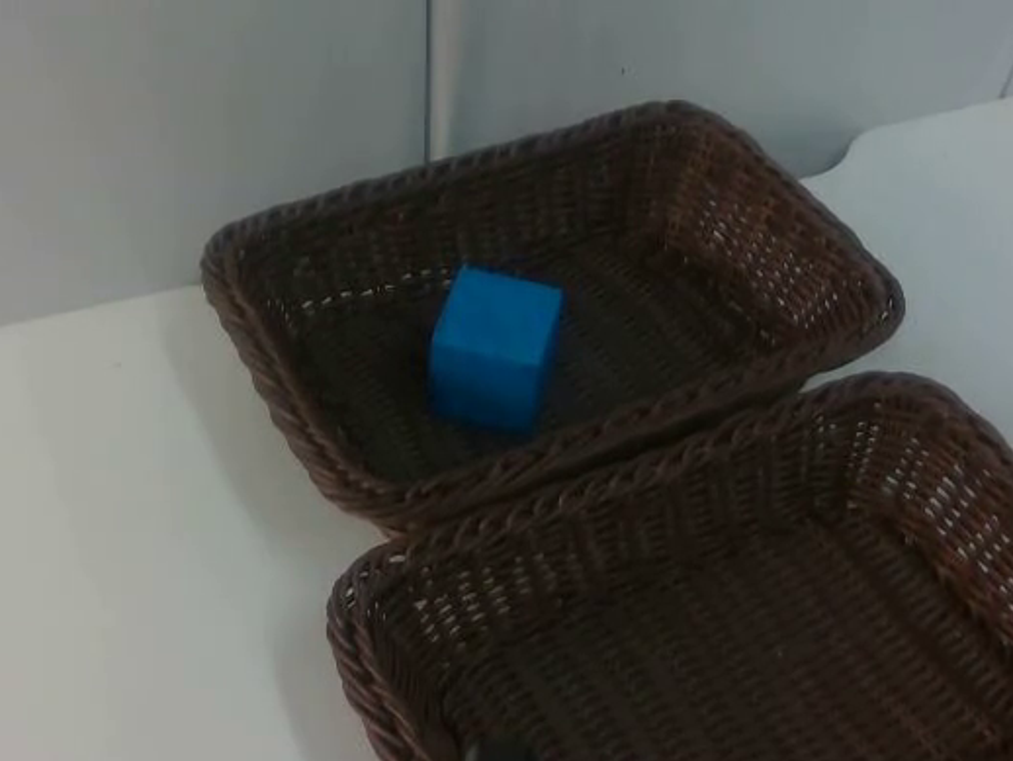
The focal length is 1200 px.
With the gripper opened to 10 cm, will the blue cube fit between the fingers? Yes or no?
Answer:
yes
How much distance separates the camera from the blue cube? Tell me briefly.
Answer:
Roughly 52.5 cm.
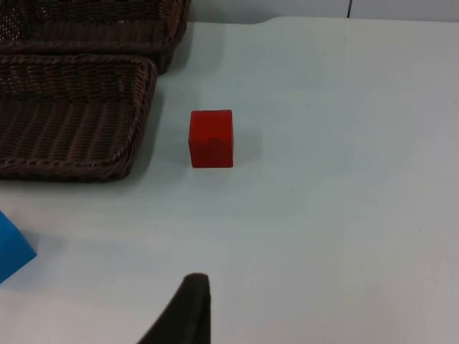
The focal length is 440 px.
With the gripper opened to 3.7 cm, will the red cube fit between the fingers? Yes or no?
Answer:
no
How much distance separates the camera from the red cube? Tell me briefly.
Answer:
Roughly 48.3 cm.
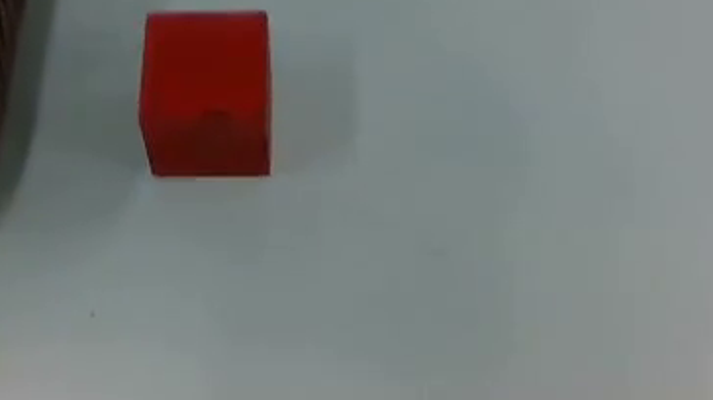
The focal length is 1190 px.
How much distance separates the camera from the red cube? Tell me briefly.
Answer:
Roughly 45.1 cm.
